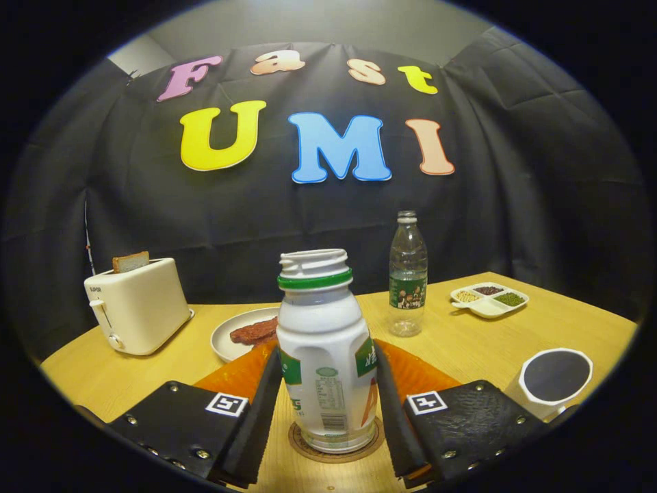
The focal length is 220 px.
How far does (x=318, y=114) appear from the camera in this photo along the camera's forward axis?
2.189ft

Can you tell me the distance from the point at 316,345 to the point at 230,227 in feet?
2.050

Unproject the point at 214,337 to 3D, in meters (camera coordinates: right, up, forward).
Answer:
(-0.182, -0.164, 0.295)

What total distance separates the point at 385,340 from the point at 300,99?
2.890ft

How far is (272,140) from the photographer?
64.6 cm

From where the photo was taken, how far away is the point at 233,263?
2.103 feet

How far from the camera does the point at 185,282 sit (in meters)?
0.609

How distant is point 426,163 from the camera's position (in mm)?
728

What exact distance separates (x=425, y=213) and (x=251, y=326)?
0.686 meters

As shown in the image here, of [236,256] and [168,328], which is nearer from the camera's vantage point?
[168,328]

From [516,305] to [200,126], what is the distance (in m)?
1.079

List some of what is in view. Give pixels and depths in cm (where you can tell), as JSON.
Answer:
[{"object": "bottle", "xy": [327, 356], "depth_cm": 9.4}, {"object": "coaster", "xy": [337, 457]}]

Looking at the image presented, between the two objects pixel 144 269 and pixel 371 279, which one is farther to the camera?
pixel 371 279

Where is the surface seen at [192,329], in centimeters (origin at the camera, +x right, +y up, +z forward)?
(-27.0, -18.4, 35.7)

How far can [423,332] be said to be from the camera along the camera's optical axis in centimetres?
33.6

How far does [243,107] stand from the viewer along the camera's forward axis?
24.25 inches

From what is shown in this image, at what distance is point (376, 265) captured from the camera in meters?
0.730

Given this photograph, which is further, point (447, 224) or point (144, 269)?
point (447, 224)
